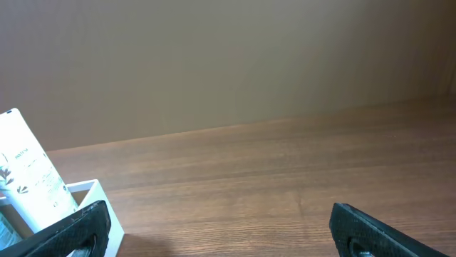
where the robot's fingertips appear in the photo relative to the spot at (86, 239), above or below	Above
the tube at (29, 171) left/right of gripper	Left
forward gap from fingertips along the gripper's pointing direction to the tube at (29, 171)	128 millimeters
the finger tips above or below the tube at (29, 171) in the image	Below
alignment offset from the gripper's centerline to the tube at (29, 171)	Left 208 millimeters / down 71 millimeters
